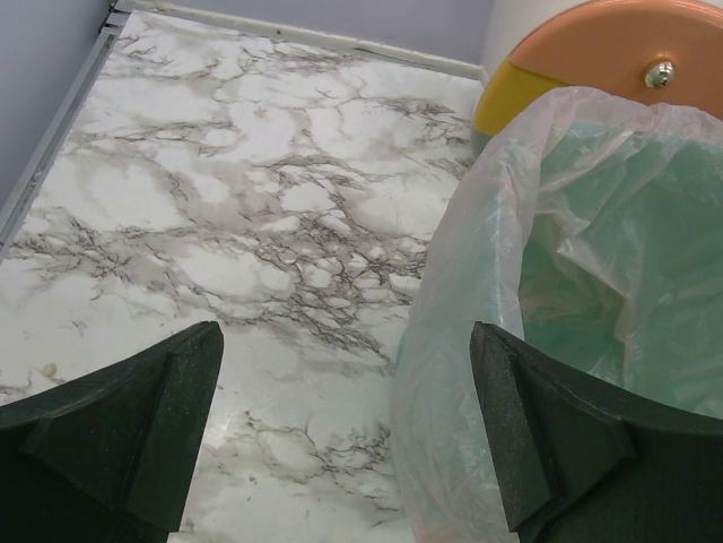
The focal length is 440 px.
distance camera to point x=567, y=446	80mm
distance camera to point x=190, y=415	121mm
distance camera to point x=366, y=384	409mm
